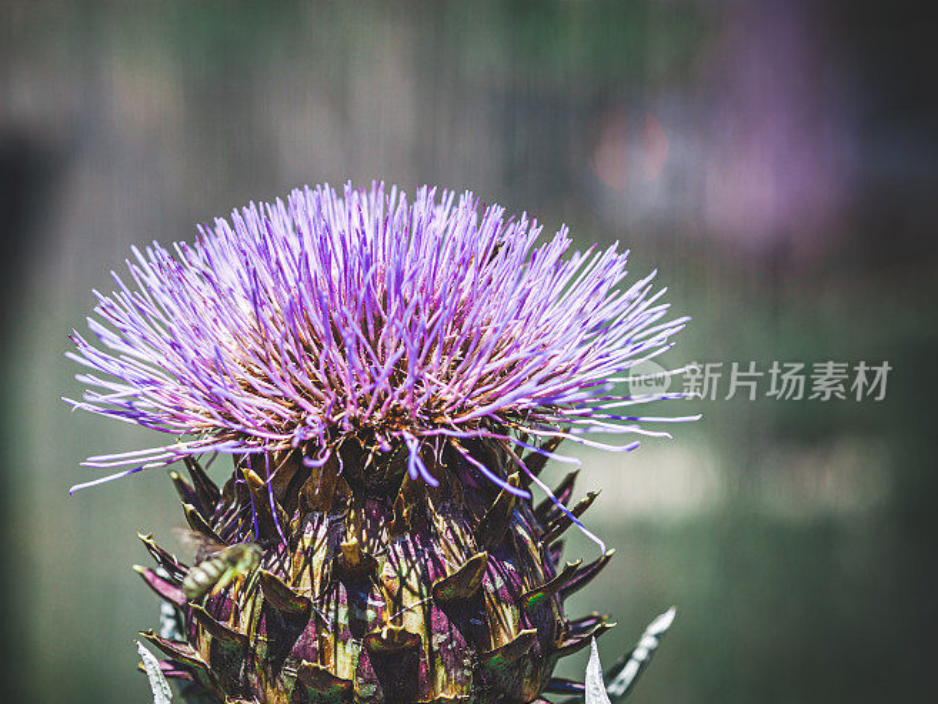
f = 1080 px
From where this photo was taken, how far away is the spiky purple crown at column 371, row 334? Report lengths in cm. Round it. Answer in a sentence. In this image, the depth of the spiky purple crown at column 371, row 334 is roughly 16 centimetres.
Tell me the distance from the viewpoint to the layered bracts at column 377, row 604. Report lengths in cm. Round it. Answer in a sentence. Seen from the camera, the layered bracts at column 377, row 604 lies at a depth of 15 centimetres.
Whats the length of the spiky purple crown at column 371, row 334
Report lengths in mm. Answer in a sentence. Measured end to end, the spiky purple crown at column 371, row 334 is approximately 91 millimetres.
